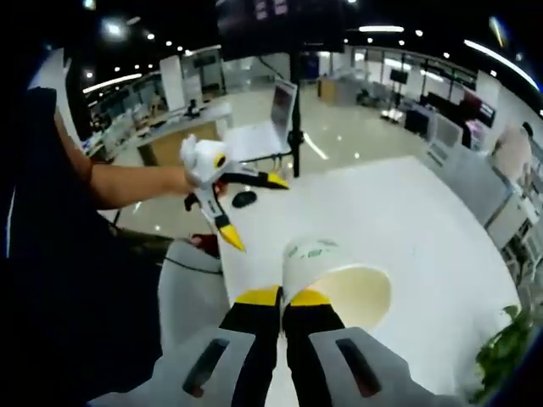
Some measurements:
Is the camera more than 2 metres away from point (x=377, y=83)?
Yes
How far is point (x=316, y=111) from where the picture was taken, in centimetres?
416.8
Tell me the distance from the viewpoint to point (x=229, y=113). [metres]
1.690
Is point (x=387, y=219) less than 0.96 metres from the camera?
Yes
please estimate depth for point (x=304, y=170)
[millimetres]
2353
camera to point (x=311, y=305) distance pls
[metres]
0.083
